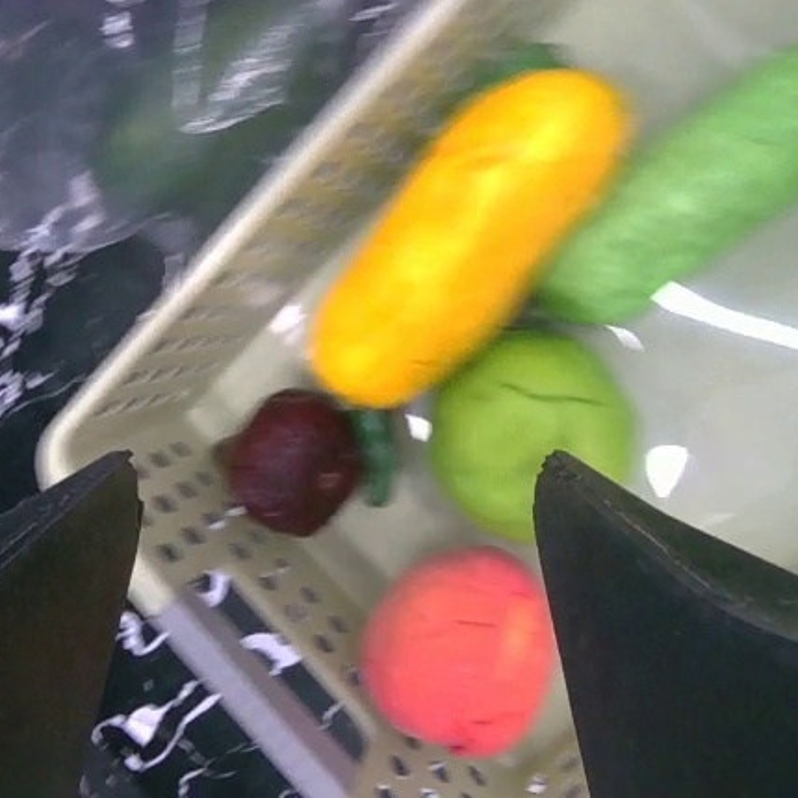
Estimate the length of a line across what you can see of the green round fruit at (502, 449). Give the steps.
Real size ≈ 5.9 cm
Opposite edges: (444, 489), (609, 376)
Size in pixels = √((609 - 444)² + (489 - 376)²) = 200 px
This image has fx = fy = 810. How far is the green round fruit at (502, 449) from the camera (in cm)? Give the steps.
Depth = focal length × real size / size in pixels = 810 × 5.9 / 200 = 23.9 cm
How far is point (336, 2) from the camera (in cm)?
29.8
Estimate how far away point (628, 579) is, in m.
0.10
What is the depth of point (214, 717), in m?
0.34
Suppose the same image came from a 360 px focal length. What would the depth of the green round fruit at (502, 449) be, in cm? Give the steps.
Depth = focal length × real size / size in pixels = 360 × 5.9 / 200 = 10.6 cm
